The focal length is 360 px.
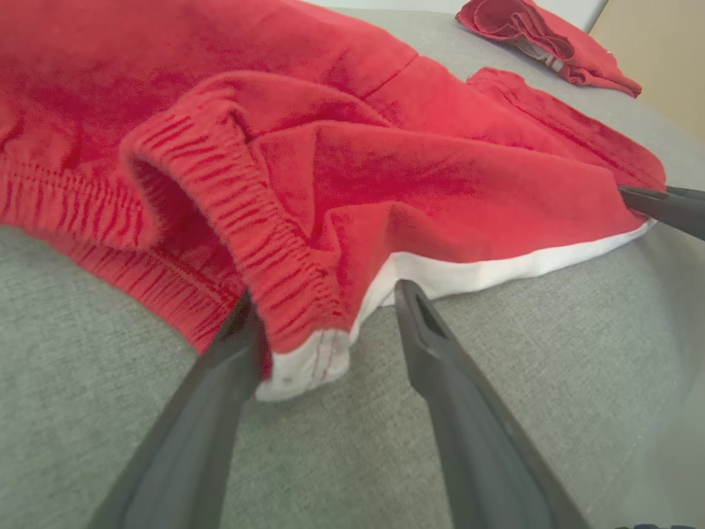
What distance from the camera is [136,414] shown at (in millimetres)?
87

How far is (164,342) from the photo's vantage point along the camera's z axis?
9.8cm

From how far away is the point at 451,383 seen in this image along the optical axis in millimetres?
73

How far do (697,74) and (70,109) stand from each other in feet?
4.91

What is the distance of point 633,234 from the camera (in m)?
0.21

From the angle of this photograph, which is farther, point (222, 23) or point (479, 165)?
point (479, 165)

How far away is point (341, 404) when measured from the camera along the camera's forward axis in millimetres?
105

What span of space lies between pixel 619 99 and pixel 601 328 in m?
0.34

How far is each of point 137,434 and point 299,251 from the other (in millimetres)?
61

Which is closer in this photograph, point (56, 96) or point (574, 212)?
point (56, 96)

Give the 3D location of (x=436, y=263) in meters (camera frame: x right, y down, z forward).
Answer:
(0.032, -0.001, 0.137)

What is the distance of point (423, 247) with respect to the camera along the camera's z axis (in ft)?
0.43

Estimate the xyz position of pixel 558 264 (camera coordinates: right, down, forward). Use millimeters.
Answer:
(97, 0, 177)

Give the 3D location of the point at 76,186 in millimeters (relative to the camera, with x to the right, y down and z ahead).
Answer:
(-78, -22, 94)

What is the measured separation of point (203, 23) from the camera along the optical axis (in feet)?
0.34

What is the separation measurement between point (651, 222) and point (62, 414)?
0.30 meters

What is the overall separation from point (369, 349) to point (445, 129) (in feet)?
0.35

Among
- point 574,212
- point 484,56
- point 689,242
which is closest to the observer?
point 574,212

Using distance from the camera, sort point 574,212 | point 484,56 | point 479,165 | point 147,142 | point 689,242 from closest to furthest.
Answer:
point 147,142 < point 479,165 < point 574,212 < point 689,242 < point 484,56

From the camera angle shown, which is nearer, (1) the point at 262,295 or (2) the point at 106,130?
(1) the point at 262,295

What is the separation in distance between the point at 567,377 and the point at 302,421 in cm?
10.1

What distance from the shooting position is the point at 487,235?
152mm

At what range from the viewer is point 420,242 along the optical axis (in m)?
0.13
